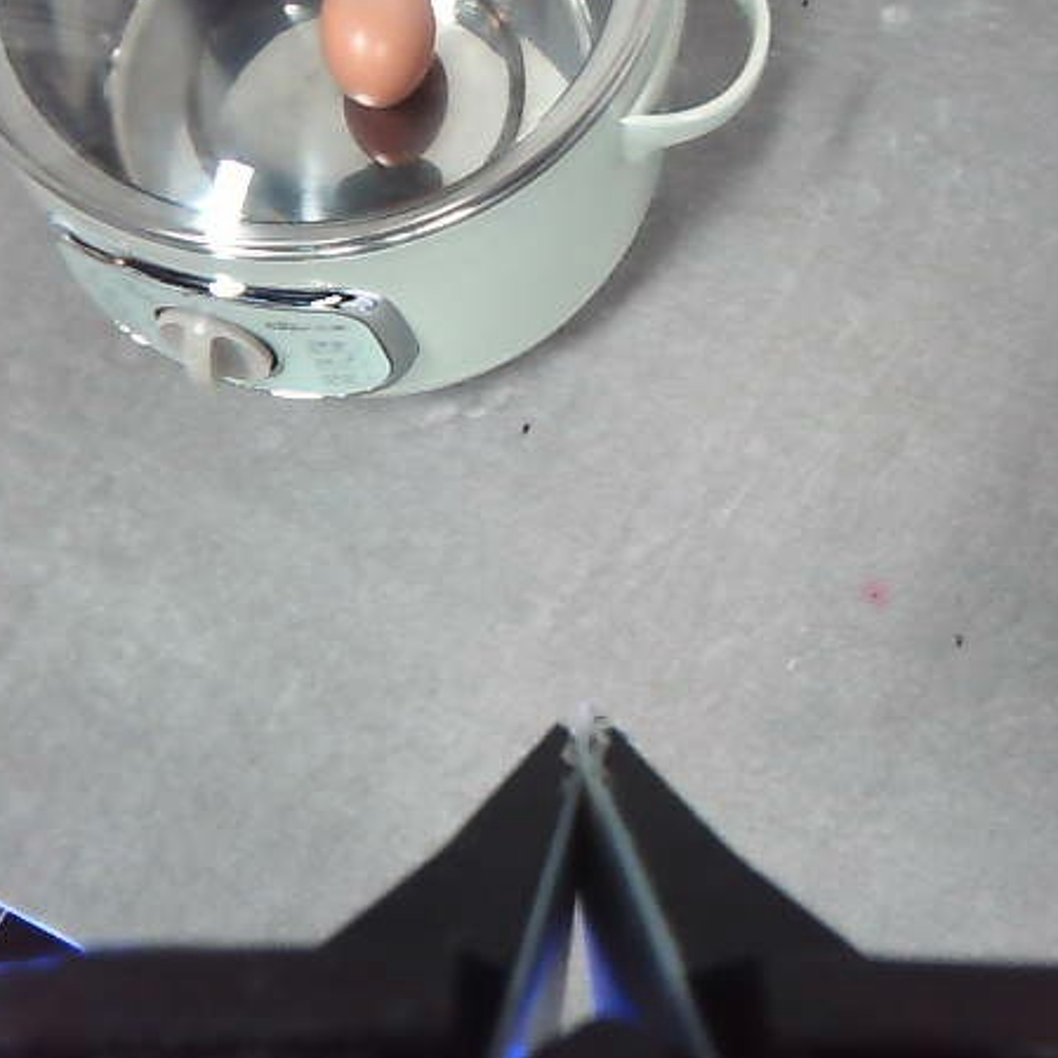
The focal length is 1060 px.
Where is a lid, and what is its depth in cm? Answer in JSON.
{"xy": [180, 109], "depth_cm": 42.4}
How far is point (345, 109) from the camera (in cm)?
43.8
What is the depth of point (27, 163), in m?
0.32
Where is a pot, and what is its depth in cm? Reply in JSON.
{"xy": [300, 241], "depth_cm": 31.3}
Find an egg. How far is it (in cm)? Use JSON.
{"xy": [373, 22], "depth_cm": 38.6}
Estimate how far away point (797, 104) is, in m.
0.47
